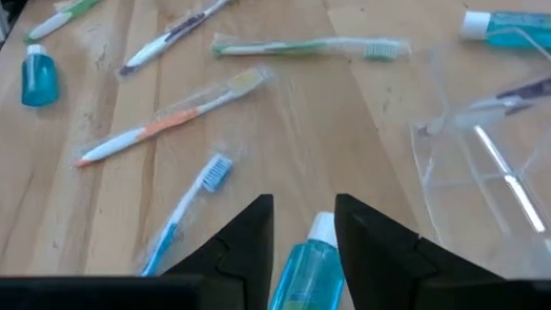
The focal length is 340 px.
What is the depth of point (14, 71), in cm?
40.8
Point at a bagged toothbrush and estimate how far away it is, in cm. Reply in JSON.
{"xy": [378, 48], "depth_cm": 31.0}
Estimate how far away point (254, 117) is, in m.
0.298
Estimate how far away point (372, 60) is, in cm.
31.5
